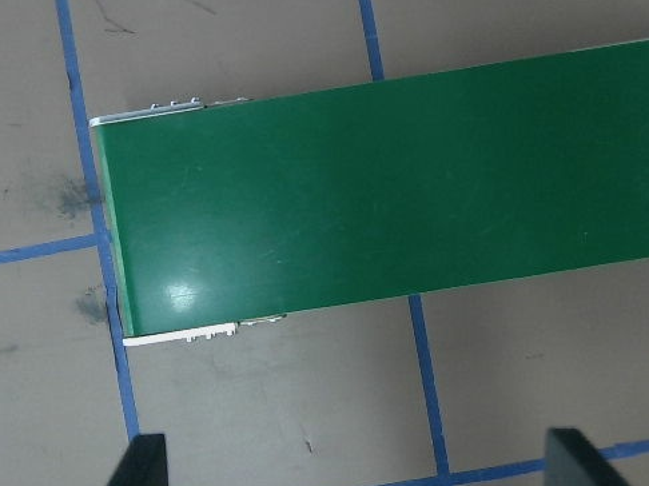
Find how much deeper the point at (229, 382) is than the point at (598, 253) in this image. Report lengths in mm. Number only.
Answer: 72
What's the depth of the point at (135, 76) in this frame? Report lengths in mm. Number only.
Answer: 491
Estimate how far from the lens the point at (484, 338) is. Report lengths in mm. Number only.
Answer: 502
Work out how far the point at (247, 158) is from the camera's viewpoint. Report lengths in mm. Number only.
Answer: 427
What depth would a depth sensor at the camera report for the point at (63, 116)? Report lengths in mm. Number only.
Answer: 492
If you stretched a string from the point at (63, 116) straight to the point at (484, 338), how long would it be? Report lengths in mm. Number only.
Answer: 384
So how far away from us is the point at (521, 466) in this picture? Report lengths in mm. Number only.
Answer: 506
